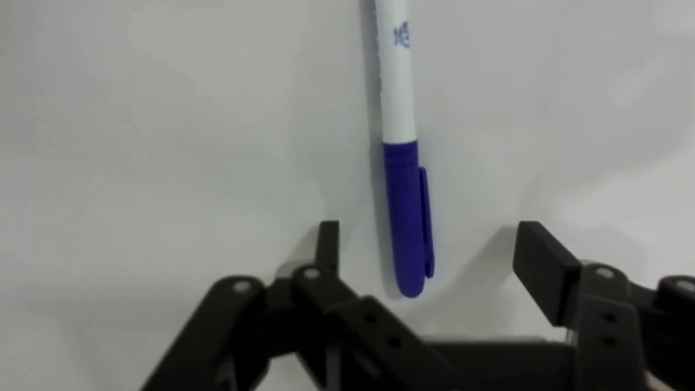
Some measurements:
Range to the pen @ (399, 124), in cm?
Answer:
14.8 cm.
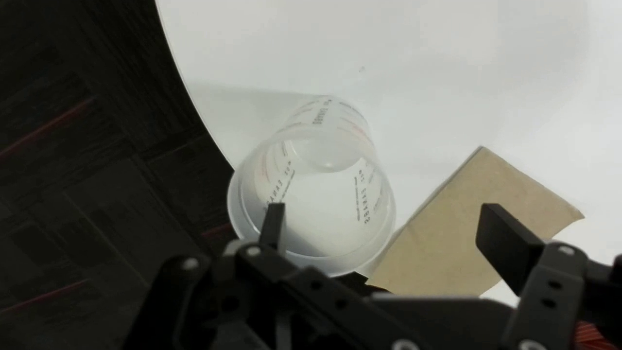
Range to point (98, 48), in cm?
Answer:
104.9 cm.
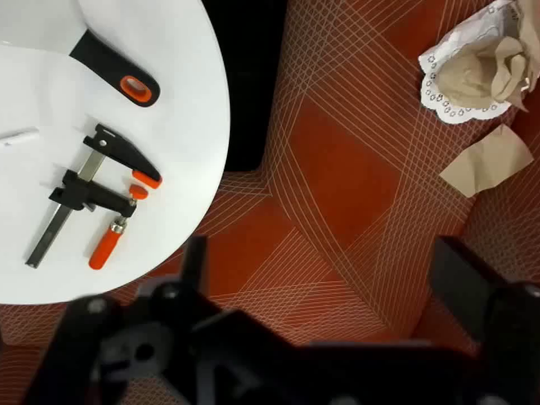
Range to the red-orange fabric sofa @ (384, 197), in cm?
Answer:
101.2 cm.
